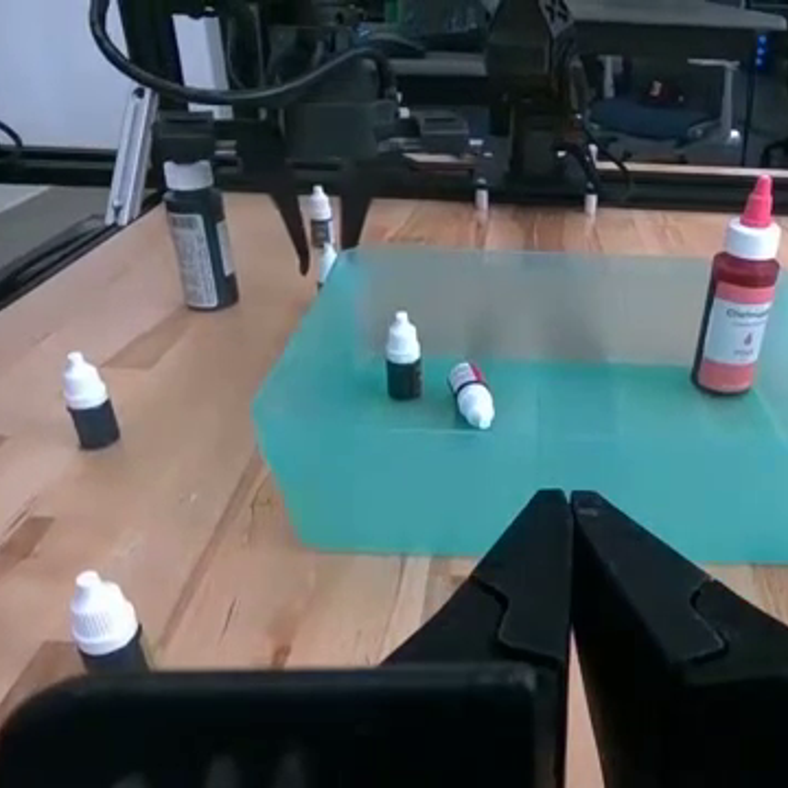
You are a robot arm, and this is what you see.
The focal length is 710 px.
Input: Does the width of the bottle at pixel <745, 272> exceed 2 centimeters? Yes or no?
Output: yes
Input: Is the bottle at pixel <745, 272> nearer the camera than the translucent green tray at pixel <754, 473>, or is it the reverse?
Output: Pretty sure it's the translucent green tray.
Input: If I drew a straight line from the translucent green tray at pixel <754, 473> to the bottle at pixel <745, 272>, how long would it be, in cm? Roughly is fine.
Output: It's about 14 centimeters.
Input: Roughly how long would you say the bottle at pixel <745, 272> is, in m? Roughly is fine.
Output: close to 0.12 meters
